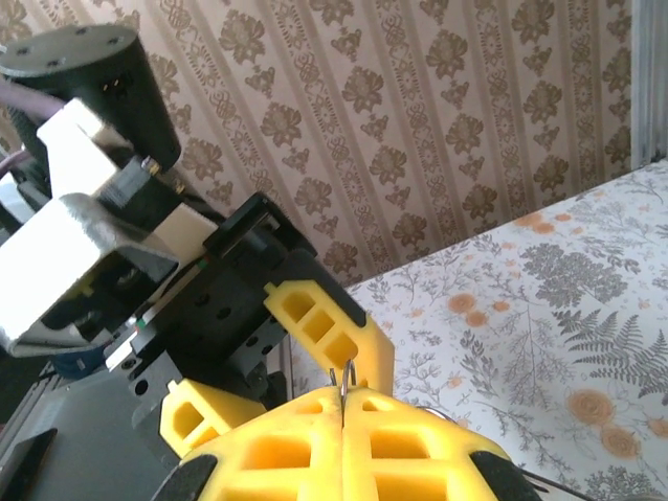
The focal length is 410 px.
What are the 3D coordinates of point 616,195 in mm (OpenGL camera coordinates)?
(464, 91, -662)

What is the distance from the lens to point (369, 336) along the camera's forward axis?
149 mm

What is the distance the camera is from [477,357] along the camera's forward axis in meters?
0.510

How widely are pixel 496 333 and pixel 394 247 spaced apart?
0.993 feet

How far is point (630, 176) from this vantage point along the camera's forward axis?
2.251 ft

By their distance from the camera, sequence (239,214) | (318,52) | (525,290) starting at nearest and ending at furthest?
(239,214), (525,290), (318,52)

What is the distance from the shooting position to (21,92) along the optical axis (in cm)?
15.0

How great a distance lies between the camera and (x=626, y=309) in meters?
0.484

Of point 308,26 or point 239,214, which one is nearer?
point 239,214

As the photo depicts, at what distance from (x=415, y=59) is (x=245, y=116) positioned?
279mm

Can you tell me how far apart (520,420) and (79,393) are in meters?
0.773

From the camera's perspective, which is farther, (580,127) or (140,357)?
(580,127)

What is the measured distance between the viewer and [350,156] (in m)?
0.693

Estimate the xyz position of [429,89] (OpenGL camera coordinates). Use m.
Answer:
(0.155, 0.261, -0.657)

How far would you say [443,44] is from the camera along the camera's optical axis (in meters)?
0.626

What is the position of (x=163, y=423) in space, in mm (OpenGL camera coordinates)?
(-61, -62, -145)

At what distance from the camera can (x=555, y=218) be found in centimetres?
67.1

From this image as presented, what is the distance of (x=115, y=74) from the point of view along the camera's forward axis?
0.164 metres

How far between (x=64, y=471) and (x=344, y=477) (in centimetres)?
76.2

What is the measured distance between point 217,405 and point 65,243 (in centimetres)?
7.9

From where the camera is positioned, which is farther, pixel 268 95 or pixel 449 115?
pixel 449 115

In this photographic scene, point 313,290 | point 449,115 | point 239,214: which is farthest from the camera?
point 449,115

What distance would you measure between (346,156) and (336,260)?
20.5 cm
